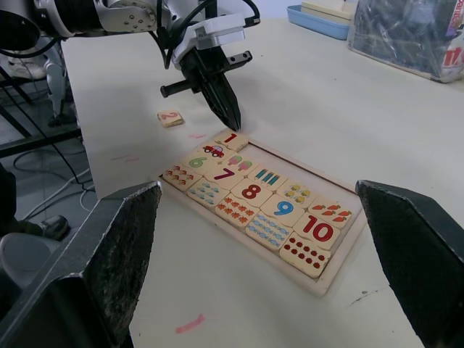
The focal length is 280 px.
What's the minimum gripper opening that fits around the tile located at (299, 251)? Use millimeters. Digits only.
36
depth of the puzzle board
Use millimeters. Digits only.
273
How far into the scene is the tile located at (299, 251), counting from the camera? Use millimeters. Digits only.
229
